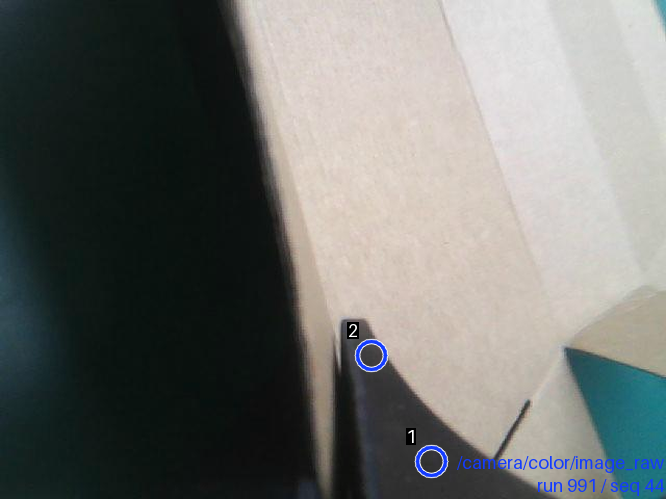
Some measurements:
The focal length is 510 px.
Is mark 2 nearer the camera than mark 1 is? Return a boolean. False
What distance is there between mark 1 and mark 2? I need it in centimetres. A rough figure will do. 3 centimetres
